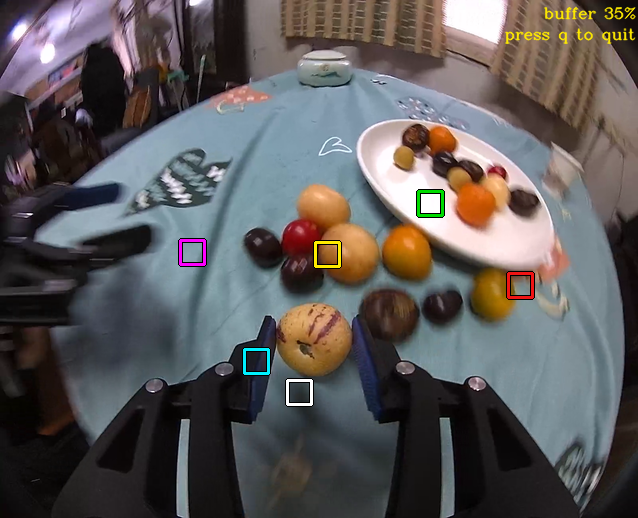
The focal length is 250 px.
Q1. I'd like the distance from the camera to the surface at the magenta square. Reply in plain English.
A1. About 20.0 centimeters from the camera.

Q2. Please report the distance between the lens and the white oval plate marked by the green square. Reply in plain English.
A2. Looks like 23.1 centimeters.

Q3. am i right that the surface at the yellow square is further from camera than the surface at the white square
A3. Yes.

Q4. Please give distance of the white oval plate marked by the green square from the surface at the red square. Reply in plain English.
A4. About 12.6 centimeters apart.

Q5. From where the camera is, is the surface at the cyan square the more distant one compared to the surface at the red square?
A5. No.

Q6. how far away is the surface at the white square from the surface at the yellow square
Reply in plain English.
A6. Close to 9.6 centimeters.

